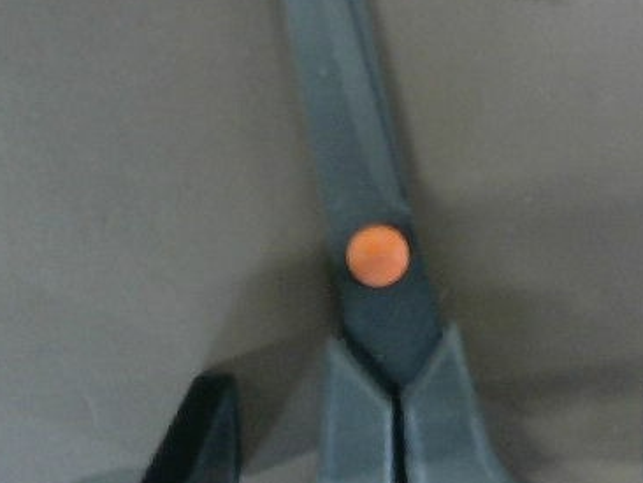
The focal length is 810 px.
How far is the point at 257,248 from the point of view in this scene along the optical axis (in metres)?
0.14

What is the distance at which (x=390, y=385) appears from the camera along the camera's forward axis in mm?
144

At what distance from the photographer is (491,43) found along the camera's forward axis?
0.13 meters

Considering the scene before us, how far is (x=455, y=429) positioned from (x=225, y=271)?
0.05 metres

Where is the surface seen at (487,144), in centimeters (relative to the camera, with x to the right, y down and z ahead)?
(2.8, -1.6, 13.6)

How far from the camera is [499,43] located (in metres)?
0.13

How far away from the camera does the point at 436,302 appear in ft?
0.47

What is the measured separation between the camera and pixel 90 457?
5.99 inches

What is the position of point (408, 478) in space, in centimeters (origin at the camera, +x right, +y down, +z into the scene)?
(1.5, 4.0, 13.9)

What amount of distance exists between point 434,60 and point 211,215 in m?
0.05

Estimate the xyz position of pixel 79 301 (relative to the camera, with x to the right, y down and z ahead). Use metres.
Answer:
(-0.041, 0.010, 0.145)

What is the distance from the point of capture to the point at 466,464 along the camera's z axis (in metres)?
0.14

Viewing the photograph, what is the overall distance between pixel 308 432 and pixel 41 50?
0.08 meters

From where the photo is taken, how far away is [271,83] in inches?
5.28

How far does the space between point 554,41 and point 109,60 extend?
7.4 cm

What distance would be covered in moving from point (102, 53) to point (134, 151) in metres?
0.02

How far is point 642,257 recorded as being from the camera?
14.1 cm

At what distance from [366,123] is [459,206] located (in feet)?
0.07
